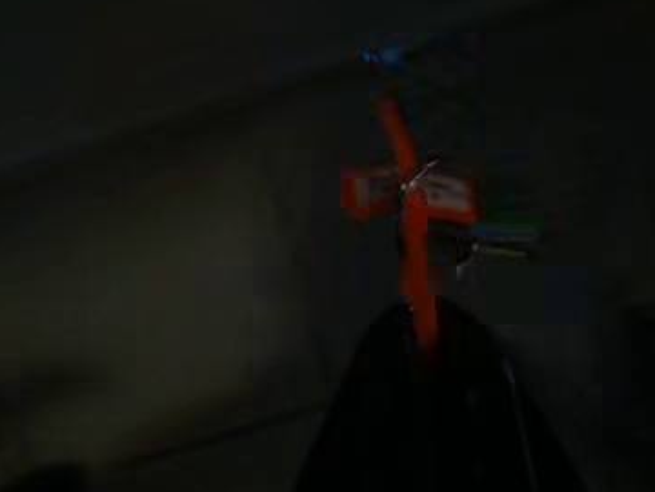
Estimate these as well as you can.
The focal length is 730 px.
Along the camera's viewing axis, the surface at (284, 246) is 59.9 cm out.
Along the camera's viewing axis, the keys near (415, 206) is 11.6 cm out.
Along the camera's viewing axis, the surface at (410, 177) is 11.9 cm out.
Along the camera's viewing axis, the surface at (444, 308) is 10.1 cm out.
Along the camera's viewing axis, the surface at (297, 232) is 59.3 cm out.
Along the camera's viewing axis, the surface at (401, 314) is 10.3 cm out.
